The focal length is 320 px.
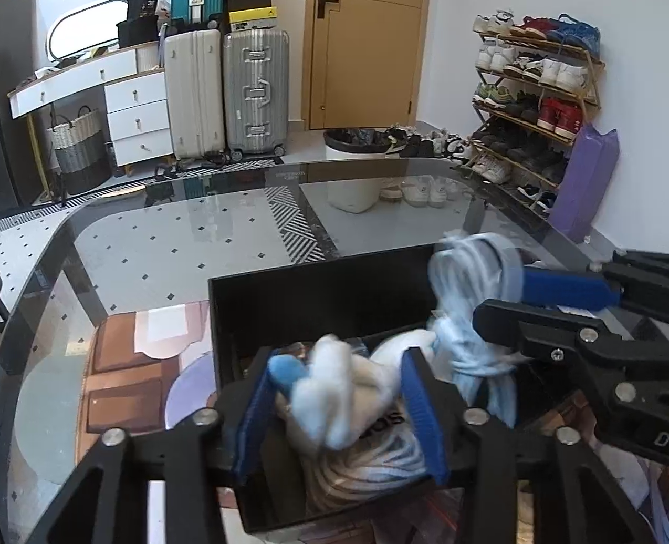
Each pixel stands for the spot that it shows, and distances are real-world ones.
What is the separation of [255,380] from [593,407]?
103 millimetres

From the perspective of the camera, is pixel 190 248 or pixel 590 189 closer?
pixel 190 248

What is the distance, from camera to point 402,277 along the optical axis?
191mm

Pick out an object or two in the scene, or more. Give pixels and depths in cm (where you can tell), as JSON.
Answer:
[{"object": "glass table", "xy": [159, 248]}, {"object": "coiled white cable", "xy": [469, 311]}, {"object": "printed mat", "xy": [133, 342], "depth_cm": 20.2}, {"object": "black open box", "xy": [322, 290], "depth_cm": 17.6}]

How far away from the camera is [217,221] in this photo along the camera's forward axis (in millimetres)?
350

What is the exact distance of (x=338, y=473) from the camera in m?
0.107

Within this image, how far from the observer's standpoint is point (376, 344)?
0.209 metres

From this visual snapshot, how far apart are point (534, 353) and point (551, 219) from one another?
4.781ft

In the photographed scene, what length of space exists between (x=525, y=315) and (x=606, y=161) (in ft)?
4.693

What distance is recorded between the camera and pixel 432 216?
402 mm

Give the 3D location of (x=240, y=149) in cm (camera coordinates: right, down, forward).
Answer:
(-52.2, -67.9, 164.6)

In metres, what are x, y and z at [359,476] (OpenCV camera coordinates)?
(0.009, 0.078, 0.105)

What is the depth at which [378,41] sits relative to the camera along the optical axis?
188.3 cm

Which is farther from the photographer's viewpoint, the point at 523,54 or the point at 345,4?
the point at 345,4

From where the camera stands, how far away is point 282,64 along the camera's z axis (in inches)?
55.21

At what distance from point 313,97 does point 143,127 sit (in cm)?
119.7

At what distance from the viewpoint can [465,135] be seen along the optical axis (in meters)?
1.932

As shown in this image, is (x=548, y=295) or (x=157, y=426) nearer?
(x=548, y=295)
